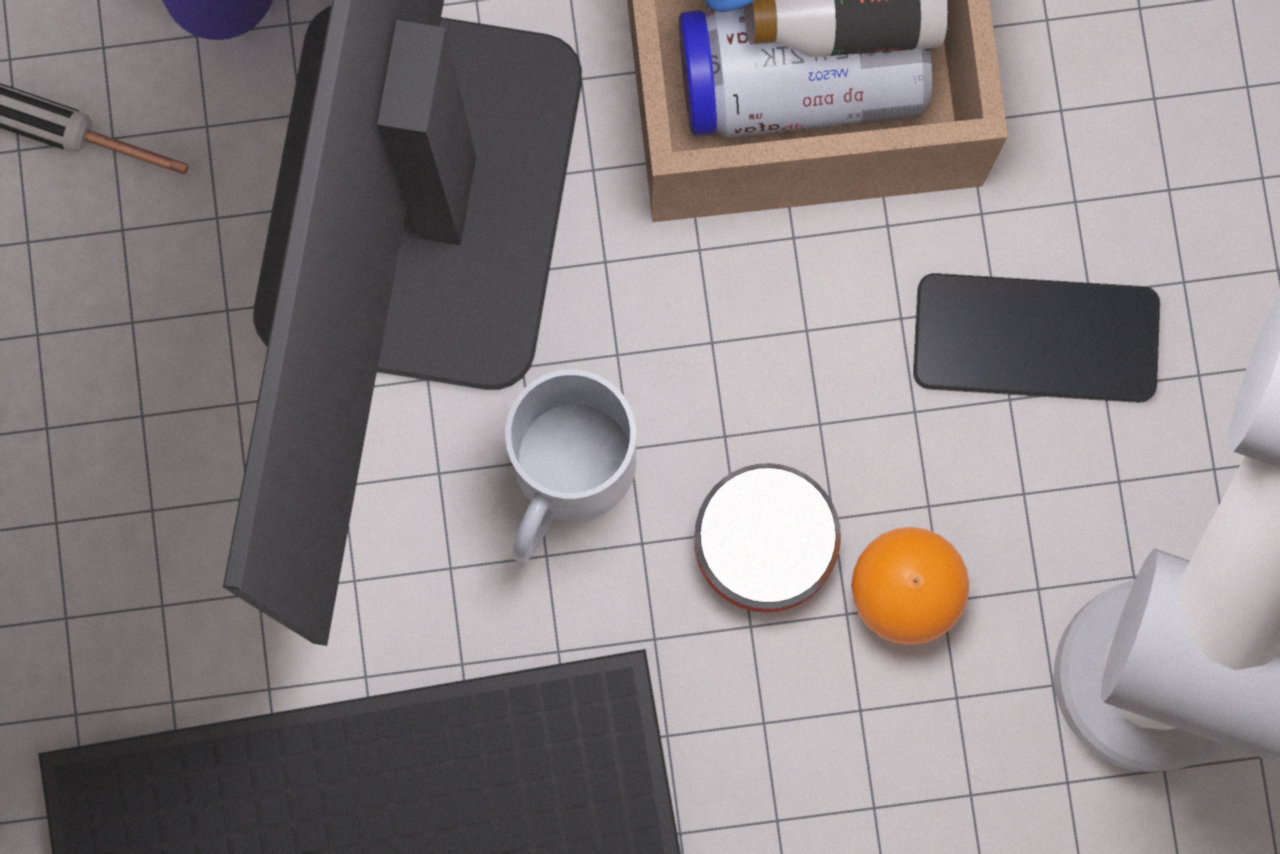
(1) Let me know the depth of the mug at (x=569, y=451). Use centimetres. Answer in a sentence.
Solution: The mug at (x=569, y=451) appears at a camera distance of 168 cm.
(2) Depth comparison between the monitor at (x=349, y=252) and the jar at (x=790, y=82): which is farther? Answer in a sentence.
Solution: Between the monitor at (x=349, y=252) and the jar at (x=790, y=82), the greater distance from the camera belongs to the jar.
(3) Looking at this photo, what's the depth of the point at (x=589, y=702) (centimetres)? Answer in a sentence.
Solution: Along the camera's viewing axis, the point at (x=589, y=702) is 165 cm out.
(4) Can you tell how far the point at (x=228, y=175) is from the camera (centimetres)? Answer in a sentence.
Solution: The z-distance from the camera to the point at (x=228, y=175) is 171 cm.
